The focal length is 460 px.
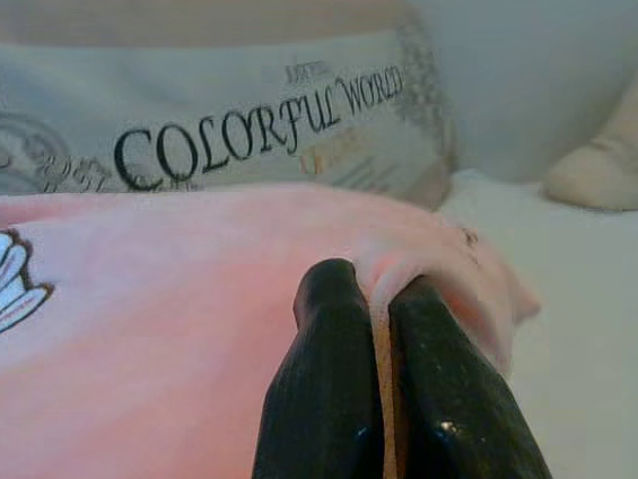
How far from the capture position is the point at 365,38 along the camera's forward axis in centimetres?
86.0

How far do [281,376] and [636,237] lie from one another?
93.4 cm

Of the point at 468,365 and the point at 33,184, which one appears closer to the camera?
the point at 468,365

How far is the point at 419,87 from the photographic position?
102.5cm

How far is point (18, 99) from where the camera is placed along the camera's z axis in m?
0.37

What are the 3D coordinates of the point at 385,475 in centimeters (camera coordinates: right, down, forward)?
(0.9, 3.2, 6.2)

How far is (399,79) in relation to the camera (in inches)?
36.95

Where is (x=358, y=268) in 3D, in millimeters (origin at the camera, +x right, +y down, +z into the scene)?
(8, 6, 93)

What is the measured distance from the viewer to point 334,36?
0.78 m

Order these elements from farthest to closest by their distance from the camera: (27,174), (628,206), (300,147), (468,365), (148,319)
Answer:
(628,206) > (300,147) > (27,174) > (148,319) > (468,365)

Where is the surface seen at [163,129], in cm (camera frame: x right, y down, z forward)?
(-15.8, -11.1, 47.2)

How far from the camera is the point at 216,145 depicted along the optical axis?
0.52 m

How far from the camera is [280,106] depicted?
0.62 m

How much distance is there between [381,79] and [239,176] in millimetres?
455

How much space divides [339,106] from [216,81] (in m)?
0.26

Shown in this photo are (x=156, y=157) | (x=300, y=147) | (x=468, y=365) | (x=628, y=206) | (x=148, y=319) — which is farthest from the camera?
(x=628, y=206)

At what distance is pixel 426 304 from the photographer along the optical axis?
74mm

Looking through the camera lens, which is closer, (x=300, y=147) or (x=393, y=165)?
(x=300, y=147)

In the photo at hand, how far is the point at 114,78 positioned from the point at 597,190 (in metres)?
0.87

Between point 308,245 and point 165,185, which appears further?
point 165,185

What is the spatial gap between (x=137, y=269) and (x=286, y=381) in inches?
4.43

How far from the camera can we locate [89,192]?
0.41 metres

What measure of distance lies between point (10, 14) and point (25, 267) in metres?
0.31
